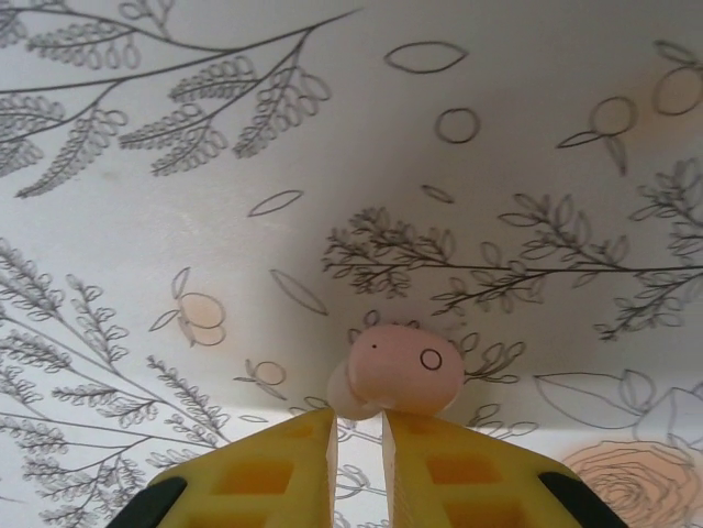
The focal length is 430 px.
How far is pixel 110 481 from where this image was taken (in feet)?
0.40

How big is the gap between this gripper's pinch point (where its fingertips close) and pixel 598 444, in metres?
0.05

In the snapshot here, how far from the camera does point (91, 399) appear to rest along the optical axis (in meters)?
0.10

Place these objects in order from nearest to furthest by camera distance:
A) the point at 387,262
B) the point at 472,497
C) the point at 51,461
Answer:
1. the point at 472,497
2. the point at 387,262
3. the point at 51,461

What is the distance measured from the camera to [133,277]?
86 mm

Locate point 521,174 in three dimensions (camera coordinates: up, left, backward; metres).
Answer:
(0.014, -0.027, -0.069)

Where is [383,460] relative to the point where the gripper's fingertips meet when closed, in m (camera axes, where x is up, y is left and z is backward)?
(-0.011, -0.006, -0.008)

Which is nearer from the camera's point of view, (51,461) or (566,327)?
(566,327)

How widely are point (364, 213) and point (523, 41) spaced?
0.116 feet

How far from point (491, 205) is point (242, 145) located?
0.04m

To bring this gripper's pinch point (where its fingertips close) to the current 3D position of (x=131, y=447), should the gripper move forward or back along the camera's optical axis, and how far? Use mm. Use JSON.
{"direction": "forward", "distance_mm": 19}

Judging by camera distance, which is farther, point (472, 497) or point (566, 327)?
point (566, 327)

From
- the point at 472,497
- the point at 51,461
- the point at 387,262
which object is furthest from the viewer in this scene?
the point at 51,461

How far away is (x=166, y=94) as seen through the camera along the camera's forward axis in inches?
2.70

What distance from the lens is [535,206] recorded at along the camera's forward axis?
0.07 metres

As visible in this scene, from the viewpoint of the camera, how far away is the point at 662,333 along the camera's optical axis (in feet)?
0.27

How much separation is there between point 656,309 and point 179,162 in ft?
0.30

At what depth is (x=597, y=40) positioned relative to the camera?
59 millimetres

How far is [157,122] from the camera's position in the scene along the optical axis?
0.233 feet

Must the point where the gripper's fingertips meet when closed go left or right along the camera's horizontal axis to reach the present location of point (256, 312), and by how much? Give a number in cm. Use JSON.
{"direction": "left", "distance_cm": 2.1}

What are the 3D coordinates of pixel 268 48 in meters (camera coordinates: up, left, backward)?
(0.032, 0.013, -0.064)

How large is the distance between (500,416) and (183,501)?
0.219ft

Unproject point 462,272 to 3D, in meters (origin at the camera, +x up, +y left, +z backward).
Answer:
(-0.002, -0.020, -0.079)

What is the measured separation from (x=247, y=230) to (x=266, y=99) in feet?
0.08

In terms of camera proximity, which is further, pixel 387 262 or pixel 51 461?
pixel 51 461

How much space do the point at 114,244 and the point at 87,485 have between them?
3.34 inches

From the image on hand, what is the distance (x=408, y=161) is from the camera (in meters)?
0.07
